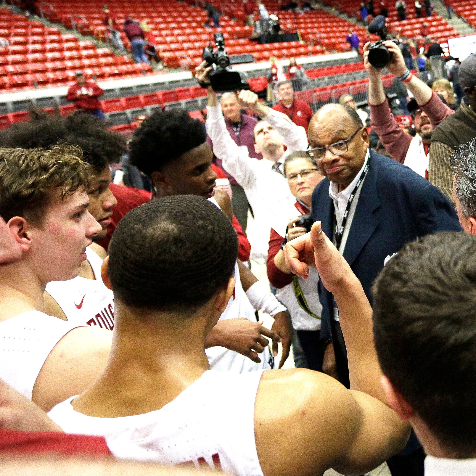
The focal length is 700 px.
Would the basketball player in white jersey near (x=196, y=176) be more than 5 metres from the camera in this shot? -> nope
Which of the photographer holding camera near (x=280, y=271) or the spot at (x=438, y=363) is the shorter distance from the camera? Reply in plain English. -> Looks like the spot at (x=438, y=363).
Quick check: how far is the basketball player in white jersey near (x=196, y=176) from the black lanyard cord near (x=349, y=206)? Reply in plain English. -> It comes to 0.56 metres.
